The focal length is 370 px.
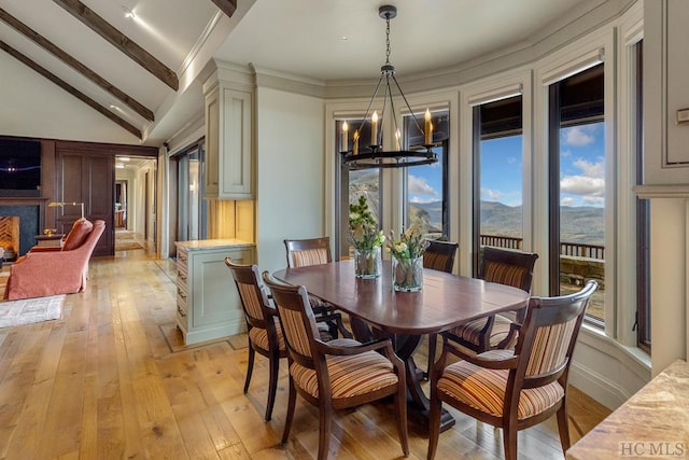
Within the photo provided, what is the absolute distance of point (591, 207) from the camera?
2766mm

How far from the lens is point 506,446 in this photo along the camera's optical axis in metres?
1.55

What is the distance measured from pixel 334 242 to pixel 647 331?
2981mm

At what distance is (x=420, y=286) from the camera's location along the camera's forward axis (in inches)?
91.8

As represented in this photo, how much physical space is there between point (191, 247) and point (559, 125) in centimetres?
340

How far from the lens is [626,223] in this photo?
233 centimetres

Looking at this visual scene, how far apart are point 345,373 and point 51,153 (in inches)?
362

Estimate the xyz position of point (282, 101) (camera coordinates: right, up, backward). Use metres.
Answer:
(-0.67, 1.38, -3.96)

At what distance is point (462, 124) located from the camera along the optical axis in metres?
3.69

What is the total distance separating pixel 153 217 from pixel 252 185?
290 inches

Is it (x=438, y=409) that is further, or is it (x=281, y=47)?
(x=281, y=47)

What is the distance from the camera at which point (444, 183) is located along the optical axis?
12.9 ft

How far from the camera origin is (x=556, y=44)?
2844 millimetres

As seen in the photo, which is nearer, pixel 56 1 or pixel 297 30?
pixel 297 30

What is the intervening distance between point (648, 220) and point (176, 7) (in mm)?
4278

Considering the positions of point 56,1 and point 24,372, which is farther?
point 56,1

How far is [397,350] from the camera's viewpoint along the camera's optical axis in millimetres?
2322

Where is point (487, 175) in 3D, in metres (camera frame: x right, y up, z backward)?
(1.40, 0.54, -3.61)

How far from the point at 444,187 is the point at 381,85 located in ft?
4.47

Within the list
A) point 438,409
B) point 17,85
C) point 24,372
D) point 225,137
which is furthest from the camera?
point 17,85

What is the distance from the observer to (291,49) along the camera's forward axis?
11.0 feet

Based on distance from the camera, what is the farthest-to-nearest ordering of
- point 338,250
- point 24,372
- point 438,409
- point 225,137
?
point 338,250, point 225,137, point 24,372, point 438,409

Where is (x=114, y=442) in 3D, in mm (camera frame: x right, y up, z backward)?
(-1293, -1193, -2066)
